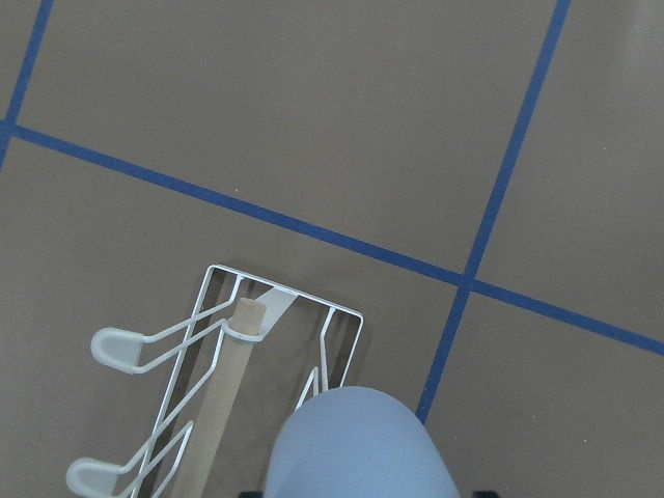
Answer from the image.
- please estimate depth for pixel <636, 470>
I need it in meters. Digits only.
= 0.384
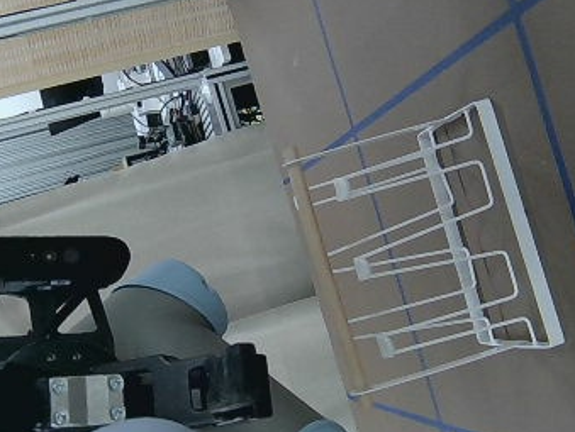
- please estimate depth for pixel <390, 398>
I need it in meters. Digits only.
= 1.170
